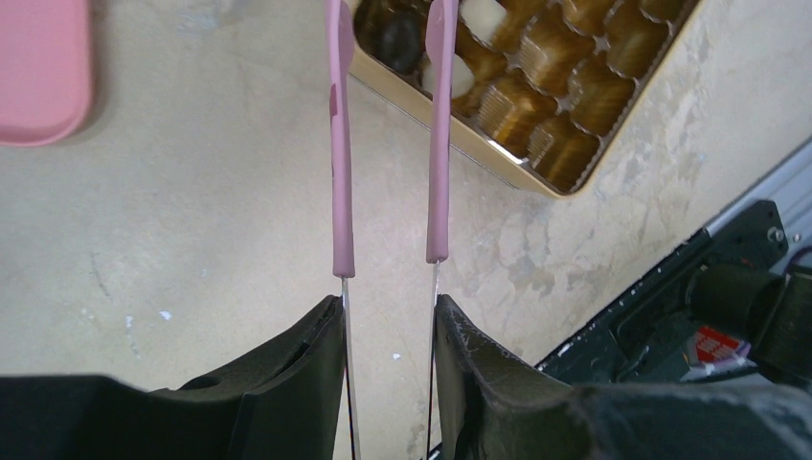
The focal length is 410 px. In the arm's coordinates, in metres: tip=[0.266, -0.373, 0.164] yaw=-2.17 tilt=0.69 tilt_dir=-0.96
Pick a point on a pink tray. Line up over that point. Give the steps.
Pink tray: at (46, 74)
Where the gripper would land: (341, 230)
Gap right in the picture ≈ -0.156 m
Gap up in the picture ≈ 0.094 m
Picture right, in the arm's axes = (cos(yaw), sin(yaw)) = (cos(-2.17), sin(-2.17)) = (-0.564, -0.826)
Picture up, in the arm's axes = (-sin(yaw), cos(yaw)) = (0.826, -0.564)
Move = gap right * picture right + gap up * picture up = -0.156 * (-0.564, -0.826) + 0.094 * (0.826, -0.564) = (0.166, 0.076) m
New position = tip + move = (0.266, -0.373) + (0.166, 0.076) = (0.432, -0.297) m
Distance to move = sqrt(0.166^2 + 0.076^2) = 0.183 m
Lined up already (within 0.02 m)? 0.183 >= 0.02, so no
